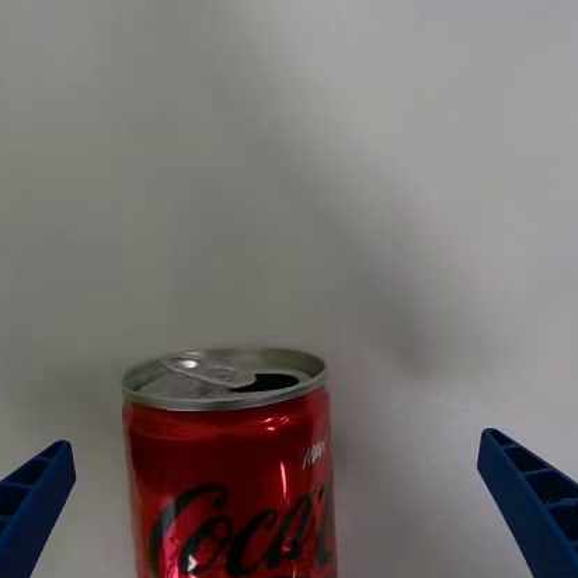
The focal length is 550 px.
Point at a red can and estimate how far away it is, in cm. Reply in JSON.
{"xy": [230, 484], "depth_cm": 11.9}
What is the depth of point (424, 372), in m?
0.171
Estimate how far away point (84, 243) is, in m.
0.164
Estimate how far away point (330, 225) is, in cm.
16.5
